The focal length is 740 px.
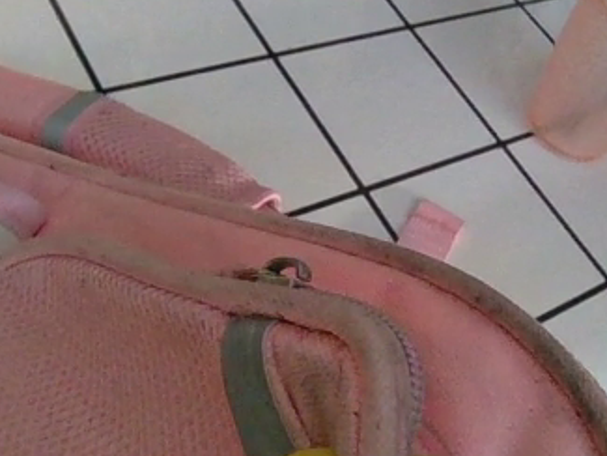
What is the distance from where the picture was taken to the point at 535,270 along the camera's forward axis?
378 millimetres

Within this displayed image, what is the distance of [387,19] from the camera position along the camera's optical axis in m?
0.464

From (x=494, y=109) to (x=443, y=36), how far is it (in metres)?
0.063

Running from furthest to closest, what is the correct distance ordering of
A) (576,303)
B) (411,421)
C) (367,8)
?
(367,8) > (576,303) > (411,421)

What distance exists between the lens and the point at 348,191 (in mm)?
378

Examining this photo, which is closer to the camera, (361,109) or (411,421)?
(411,421)

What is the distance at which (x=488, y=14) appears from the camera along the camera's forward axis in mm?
494

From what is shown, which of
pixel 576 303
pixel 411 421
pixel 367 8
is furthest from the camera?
pixel 367 8

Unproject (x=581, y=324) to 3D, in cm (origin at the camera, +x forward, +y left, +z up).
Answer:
(36.5, -14.0, -4.8)

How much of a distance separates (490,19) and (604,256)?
18.7 cm

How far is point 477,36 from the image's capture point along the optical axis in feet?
1.563

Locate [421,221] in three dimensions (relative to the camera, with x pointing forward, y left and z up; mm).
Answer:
(377, -61, 3)

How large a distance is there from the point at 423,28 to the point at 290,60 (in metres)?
0.101

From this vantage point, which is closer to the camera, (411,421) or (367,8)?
(411,421)

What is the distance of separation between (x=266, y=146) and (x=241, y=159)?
0.054 feet

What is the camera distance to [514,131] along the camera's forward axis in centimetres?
43.3

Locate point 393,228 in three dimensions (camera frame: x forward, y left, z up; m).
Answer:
(0.371, -0.045, 0.000)

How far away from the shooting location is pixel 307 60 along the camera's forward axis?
0.425 meters

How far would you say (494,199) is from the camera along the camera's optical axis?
0.399 meters

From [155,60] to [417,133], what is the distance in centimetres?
14.7

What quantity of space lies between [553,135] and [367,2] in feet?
0.477

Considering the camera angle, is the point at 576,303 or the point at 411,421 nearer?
the point at 411,421

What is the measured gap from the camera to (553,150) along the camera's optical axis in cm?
43.3
